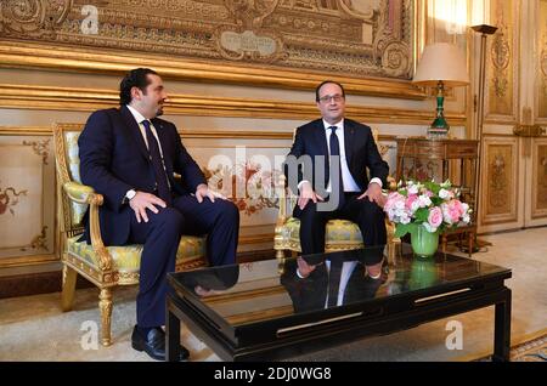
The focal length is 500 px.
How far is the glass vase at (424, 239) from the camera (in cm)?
201.2
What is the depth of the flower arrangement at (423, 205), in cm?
197.6
